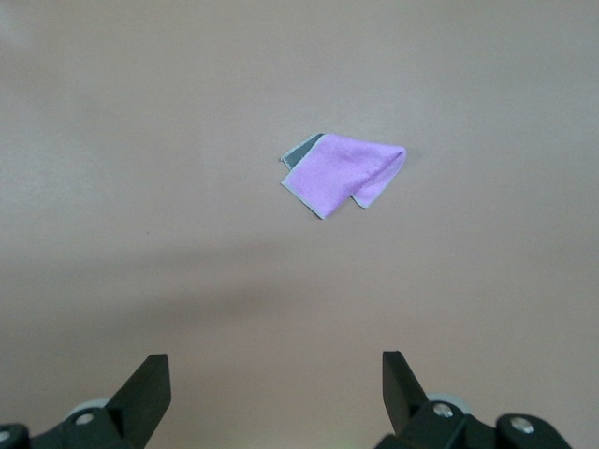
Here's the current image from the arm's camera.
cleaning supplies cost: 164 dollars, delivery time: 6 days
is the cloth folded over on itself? yes, it's folded over.
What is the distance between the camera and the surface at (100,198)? 620 millimetres.
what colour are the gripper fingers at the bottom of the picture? they're black.
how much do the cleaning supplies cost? the cleaning supplies cost 164 dollars.
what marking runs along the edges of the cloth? a thin grey-green stitched border
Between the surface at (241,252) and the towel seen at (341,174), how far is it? 222 millimetres.
